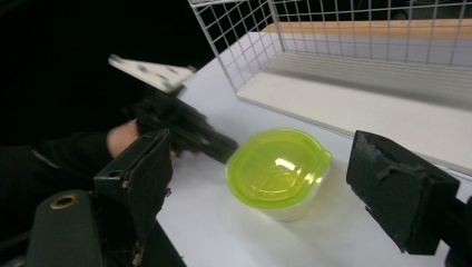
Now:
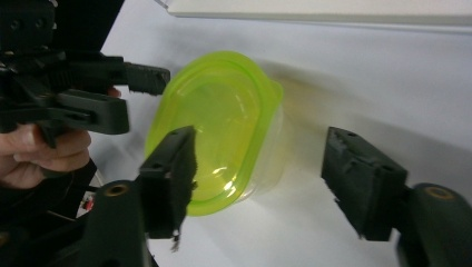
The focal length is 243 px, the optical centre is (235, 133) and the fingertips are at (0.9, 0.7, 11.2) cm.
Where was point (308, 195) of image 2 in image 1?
[325, 227]
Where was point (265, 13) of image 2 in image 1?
[310, 118]
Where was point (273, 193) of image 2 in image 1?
[299, 223]
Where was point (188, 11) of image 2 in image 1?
[252, 99]
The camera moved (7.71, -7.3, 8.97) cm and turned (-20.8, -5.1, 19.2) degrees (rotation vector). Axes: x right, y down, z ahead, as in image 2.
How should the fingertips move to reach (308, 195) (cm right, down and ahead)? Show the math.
Same point in image 1: (325, 227)
Lens distortion: small
With the camera's turn undone = (325, 227) rotated by (20.8, 5.1, -19.2) degrees = (357, 100)
Parallax in y = 100 - 195 = -95 px
Pixels from centre = 100 - 133 = -33 px
Depth = (focal length × move down - pixels from centre × move ahead) / parallax = (243 × (-7.3) - (-33) × 8.97) / (-95) = (-1773.9 - (-296.01)) / (-95) = -1477.89 / (-95) = 15.6 cm
Right of the camera = (x - centre x) × depth / focal length = (308 - 235) × 15.6 / 243 = 4.7 cm
Down from the camera = (y - centre y) × depth / focal length = (195 - 133) × 15.6 / 243 = 4.0 cm
From the fingertips = (right, down, depth) - fingertips = (4.7, 4.0, 15.6) - (0.9, 0.7, 11.2) = (3.8, 3.3, 4.4) cm
Would the fingertips close on that exact spot? no
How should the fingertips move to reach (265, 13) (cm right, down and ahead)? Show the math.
Same point in image 1: (310, 118)
Lens distortion: small
With the camera's turn undone = (310, 118) rotated by (20.8, 5.1, -19.2) degrees = (318, -10)
Parallax in x = 318 - 265 = 53 px
Pixels from centre = 318 - 235 = 83 px
Depth = (focal length × move right - pixels from centre × move ahead) / parallax = (243 × 7.71 - 83 × 8.97) / 53 = (1873.53 - 744.51) / 53 = 1129.02 / 53 = 21.3 cm
Right of the camera = (x - centre x) × depth / focal length = (265 - 235) × 21.3 / 243 = 2.6 cm
Down from the camera = (y - centre y) × depth / focal length = (13 - 133) × 21.3 / 243 = -10.5 cm
From the fingertips = (right, down, depth) - fingertips = (2.6, -10.5, 21.3) - (0.9, 0.7, 11.2) = (1.7, -11.2, 10.1) cm
Would the fingertips close on that exact spot? no
